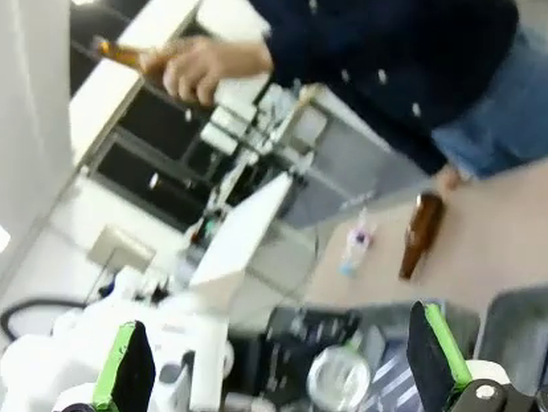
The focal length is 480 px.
camera-to-point (0, 102) distance (inches): 118.7
excess range of point (164, 11) relative to the brown bottle seen at (420, 233) (inches): 172.2
depth of point (489, 208) (inches): 32.1
